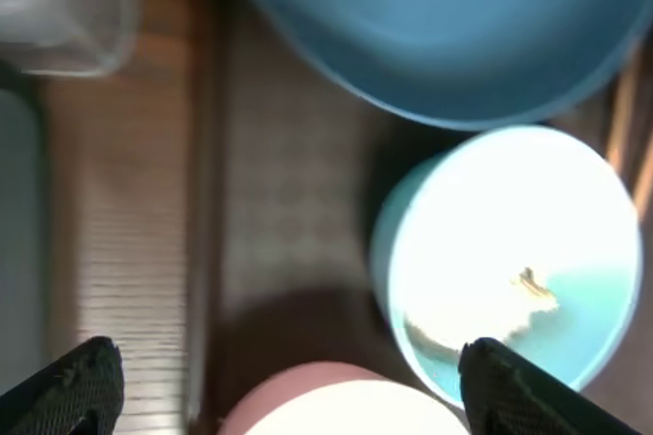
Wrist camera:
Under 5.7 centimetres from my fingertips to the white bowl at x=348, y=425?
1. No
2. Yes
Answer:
1
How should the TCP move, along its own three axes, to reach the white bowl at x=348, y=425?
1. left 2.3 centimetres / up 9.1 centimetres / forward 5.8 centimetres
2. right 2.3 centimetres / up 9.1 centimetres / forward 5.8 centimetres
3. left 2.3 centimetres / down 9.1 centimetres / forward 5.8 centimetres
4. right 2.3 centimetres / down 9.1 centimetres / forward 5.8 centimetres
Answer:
4
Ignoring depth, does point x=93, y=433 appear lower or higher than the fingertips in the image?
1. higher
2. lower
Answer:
2
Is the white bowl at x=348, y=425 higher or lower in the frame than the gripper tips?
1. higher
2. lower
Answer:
2
